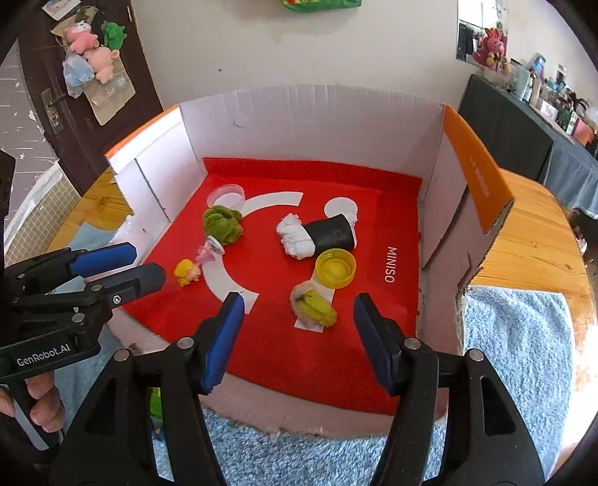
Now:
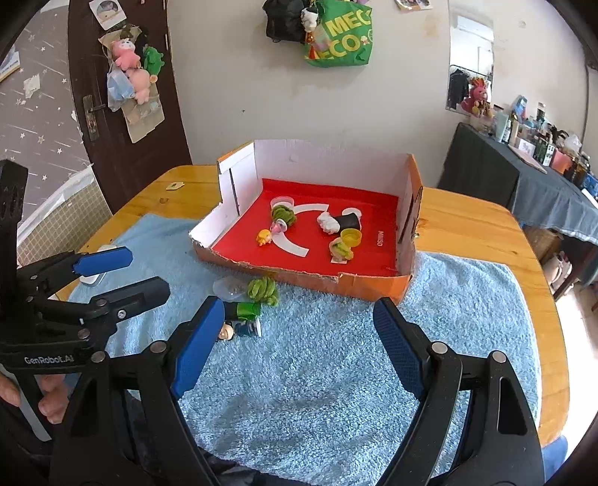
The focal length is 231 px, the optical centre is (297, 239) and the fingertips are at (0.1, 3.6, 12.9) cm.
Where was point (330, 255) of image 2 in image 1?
[293, 314]
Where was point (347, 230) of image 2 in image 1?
[329, 253]
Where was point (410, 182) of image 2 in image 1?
[455, 157]
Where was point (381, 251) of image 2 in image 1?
[391, 295]
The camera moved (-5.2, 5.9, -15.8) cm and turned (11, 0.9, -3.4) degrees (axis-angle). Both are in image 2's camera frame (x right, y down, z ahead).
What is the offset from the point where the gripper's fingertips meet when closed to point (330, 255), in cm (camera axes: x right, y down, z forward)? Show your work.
Same point in image 1: (293, 314)
Lens distortion: small
Corrected for the turn = (293, 314) rotated by (-11, -0.9, 3.4) degrees = (283, 366)
Disparity in y = 366 - 255 = 111 px
Pixels from centre = 366 - 239 = 127 px
Depth = (focal length * move down - pixels from centre * move ahead) / disparity = (231 * 5.9 - 127 * (-15.8)) / 111 = (1362.9 - (-2006.6)) / 111 = 3369.5 / 111 = 30.4 cm
Right of the camera = (x - centre x) * depth / focal length = (330 - 297) * 30.4 / 231 = 4.3 cm
Down from the camera = (y - centre y) * depth / focal length = (255 - 239) * 30.4 / 231 = 2.1 cm
Offset = (right, down, depth) - fingertips = (4.3, 2.1, 30.4) - (0.1, 3.6, 12.9) = (4.2, -1.5, 17.5) cm
Between the fingers? no
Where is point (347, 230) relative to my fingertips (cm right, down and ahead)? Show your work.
Same point in image 1: (329, 253)
Lens distortion: small
Corrected for the turn = (329, 253) rotated by (-11, -0.9, 3.4) degrees = (324, 300)
Disparity in y = 300 - 230 = 70 px
Pixels from centre = 300 - 239 = 61 px
Depth = (focal length * move down - pixels from centre * move ahead) / disparity = (231 * 5.9 - 61 * (-15.8)) / 70 = (1362.9 - (-963.8)) / 70 = 2326.7 / 70 = 33.2 cm
Right of the camera ~ 7.4 cm
Down from the camera ~ -1.2 cm
Offset = (right, down, depth) - fingertips = (7.4, -1.2, 33.2) - (0.1, 3.6, 12.9) = (7.3, -4.8, 20.3) cm
Between the fingers? no
